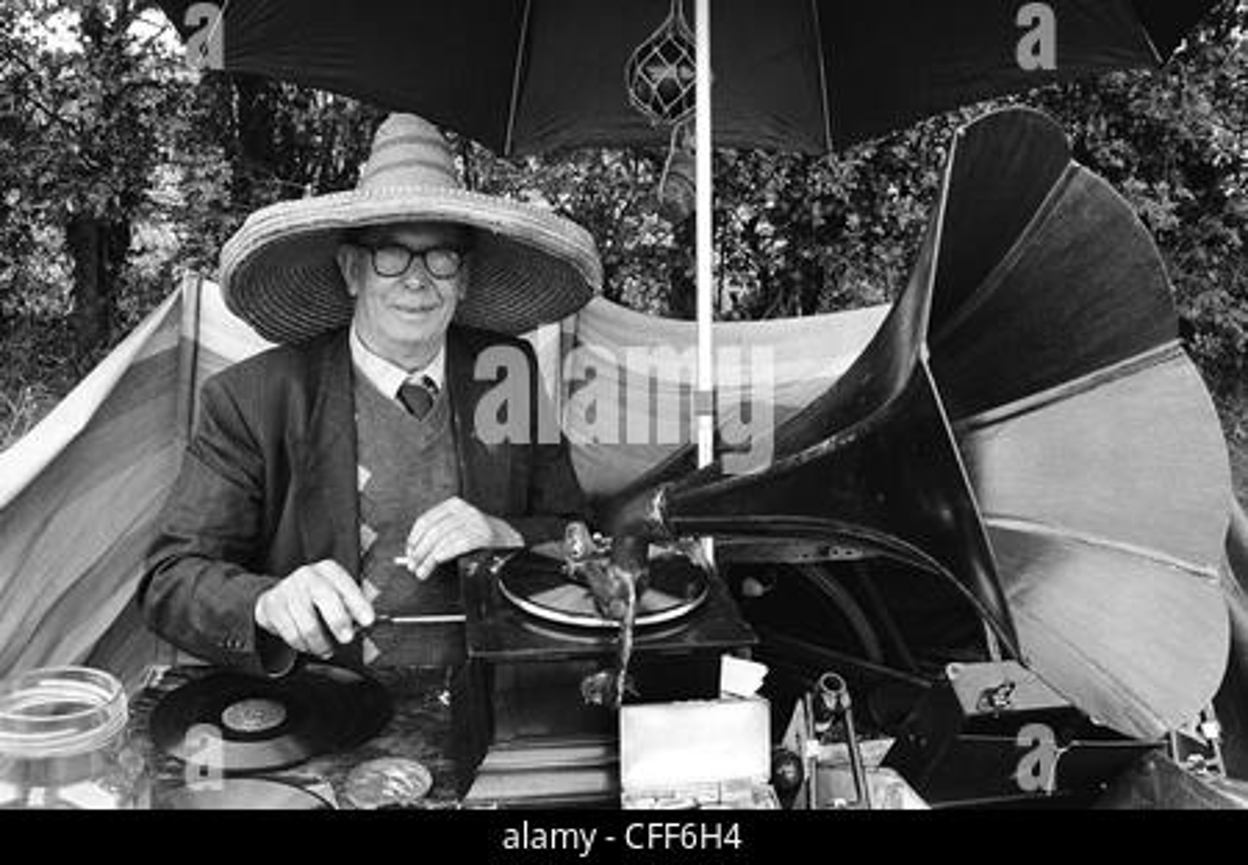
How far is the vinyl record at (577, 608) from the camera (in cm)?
162.0
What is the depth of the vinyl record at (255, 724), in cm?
168.6
